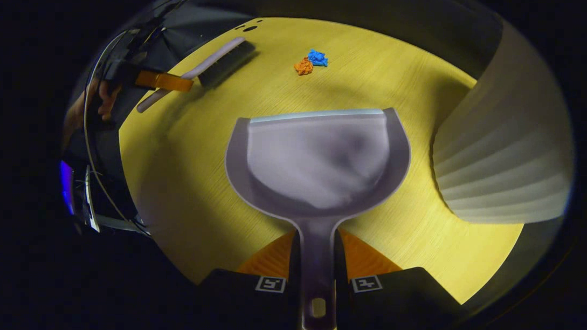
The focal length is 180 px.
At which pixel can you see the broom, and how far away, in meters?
(221,62), 0.277 meters

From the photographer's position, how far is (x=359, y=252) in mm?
99

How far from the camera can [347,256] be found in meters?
0.094

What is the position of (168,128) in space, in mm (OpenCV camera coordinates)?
(-294, -91, 317)

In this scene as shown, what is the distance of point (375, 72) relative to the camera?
0.750 ft

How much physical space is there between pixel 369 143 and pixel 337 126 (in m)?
0.040

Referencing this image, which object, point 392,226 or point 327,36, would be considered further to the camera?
point 327,36

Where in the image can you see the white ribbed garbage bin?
(503, 159)

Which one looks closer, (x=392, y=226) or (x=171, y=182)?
(x=392, y=226)

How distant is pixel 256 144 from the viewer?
7.74 inches

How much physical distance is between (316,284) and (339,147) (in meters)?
0.147

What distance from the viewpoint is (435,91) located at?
0.624ft

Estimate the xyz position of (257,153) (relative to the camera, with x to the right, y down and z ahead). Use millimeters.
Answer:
(-41, -15, 194)

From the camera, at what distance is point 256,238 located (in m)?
0.194

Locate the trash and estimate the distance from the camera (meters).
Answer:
(306,65), 0.249 meters

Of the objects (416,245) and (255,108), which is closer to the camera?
(416,245)

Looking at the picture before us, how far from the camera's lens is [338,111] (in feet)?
0.578

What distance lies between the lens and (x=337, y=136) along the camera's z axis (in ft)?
0.582

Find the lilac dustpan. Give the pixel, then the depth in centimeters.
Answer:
(317, 159), 17.7 centimeters

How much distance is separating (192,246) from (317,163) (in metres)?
0.247

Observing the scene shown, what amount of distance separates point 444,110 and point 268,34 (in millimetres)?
498
